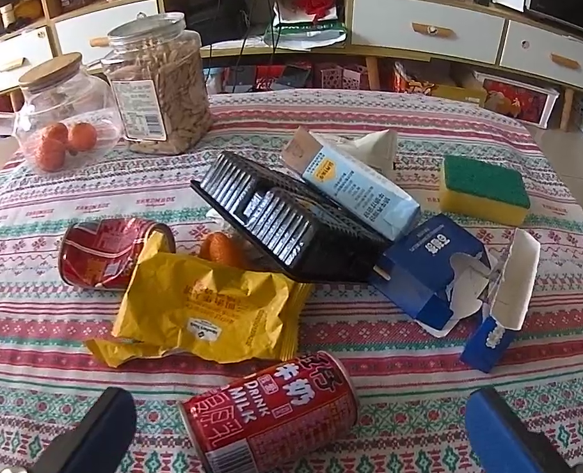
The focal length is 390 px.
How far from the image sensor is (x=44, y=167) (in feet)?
1.370

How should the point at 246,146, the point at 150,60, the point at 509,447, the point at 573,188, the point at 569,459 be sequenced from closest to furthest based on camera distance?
the point at 509,447
the point at 569,459
the point at 150,60
the point at 246,146
the point at 573,188

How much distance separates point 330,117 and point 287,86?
2.199 feet

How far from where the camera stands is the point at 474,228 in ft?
1.119

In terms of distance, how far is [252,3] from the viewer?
1.103 metres

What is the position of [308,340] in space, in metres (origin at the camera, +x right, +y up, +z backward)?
(0.011, -0.070, -0.259)

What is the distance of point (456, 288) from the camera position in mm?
283

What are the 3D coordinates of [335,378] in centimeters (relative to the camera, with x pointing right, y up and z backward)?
(2.2, -7.1, -18.9)

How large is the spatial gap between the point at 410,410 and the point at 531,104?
1.364 meters

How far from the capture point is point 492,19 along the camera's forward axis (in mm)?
952

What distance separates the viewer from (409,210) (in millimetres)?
281

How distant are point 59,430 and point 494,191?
0.405 meters

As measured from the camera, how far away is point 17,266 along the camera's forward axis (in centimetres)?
31.2

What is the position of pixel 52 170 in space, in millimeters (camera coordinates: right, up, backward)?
(-297, 90, -423)

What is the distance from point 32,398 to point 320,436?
8.00 inches

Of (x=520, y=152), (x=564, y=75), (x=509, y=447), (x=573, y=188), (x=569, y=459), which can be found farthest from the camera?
(x=564, y=75)

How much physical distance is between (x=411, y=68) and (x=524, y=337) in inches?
43.59

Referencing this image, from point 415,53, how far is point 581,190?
648 millimetres

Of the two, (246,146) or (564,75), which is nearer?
(246,146)

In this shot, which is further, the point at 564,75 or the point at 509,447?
the point at 564,75

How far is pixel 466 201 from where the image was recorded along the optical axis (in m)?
0.341

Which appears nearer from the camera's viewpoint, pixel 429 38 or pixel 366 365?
pixel 366 365

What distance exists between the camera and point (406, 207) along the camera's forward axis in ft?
0.926
